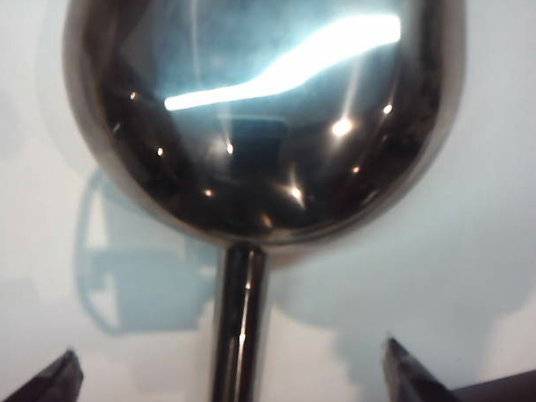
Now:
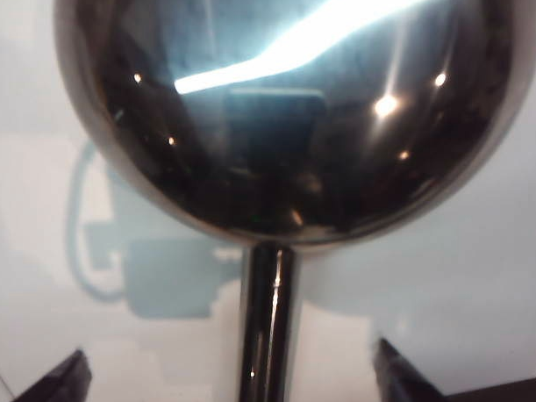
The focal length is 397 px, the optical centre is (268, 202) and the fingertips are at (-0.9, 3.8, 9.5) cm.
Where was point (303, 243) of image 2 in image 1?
[272, 243]
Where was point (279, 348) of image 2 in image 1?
[249, 351]
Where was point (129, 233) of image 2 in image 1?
[121, 247]
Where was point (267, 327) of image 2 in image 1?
[238, 330]
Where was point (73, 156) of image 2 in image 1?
[80, 186]
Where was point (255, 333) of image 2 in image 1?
[228, 337]
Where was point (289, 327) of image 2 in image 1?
[258, 330]
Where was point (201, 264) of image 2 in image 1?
[187, 281]
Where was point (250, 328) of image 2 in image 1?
[223, 331]
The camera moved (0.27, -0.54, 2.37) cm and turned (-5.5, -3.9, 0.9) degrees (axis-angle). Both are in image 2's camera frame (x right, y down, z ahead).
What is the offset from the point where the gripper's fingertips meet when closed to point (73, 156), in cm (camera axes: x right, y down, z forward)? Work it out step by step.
Same point in image 1: (80, 186)
Lens distortion: small
With the camera's turn undone = (80, 186) rotated by (5.5, 3.9, -0.9) degrees = (110, 151)
Parallax in x = 110 − 73 = 37 px
Pixels from centre = 110 − 268 = -158 px
Depth = (focal length × move right − pixels from centre × move ahead) / parallax = (397 × 0.27 − (-158) × 2.37) / 37 = (107.19 − (-374.46)) / 37 = 481.65 / 37 = 13.0 cm
Right of the camera = (x − centre x) × depth / focal length = (73 − 268) × 13.0 / 397 = -6.4 cm
Down from the camera = (y − centre y) × depth / focal length = (156 − 202) × 13.0 / 397 = -1.5 cm
Offset = (right, down, depth) − fingertips = (-6.4, -1.5, 13.0) − (-0.9, 3.8, 9.5) = (-5.5, -5.3, 3.5) cm
If I closed now, would that point be between the fingertips? no
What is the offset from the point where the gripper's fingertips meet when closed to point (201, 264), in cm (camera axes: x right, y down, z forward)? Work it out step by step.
Same point in image 1: (187, 281)
Lens distortion: small
With the camera's turn undone = (187, 281) rotated by (5.5, 3.9, -0.9) degrees = (217, 242)
Parallax in y = 242 − 264 = -22 px
Pixels from centre = 242 − 202 = 40 px
Depth = (focal length × move down − pixels from centre × move ahead) / parallax = (397 × (-0.54) − 40 × 2.37) / (-22) = (-214.38 − 94.8) / (-22) = -309.18 / (-22) = 14.1 cm
Right of the camera = (x − centre x) × depth / focal length = (201 − 268) × 14.1 / 397 = -2.4 cm
Down from the camera = (y − centre y) × depth / focal length = (264 − 202) × 14.1 / 397 = 2.2 cm
Offset = (right, down, depth) − fingertips = (-2.4, 2.2, 14.1) − (-0.9, 3.8, 9.5) = (-1.5, -1.6, 4.6) cm
If I closed now, would that point be between the fingertips? no
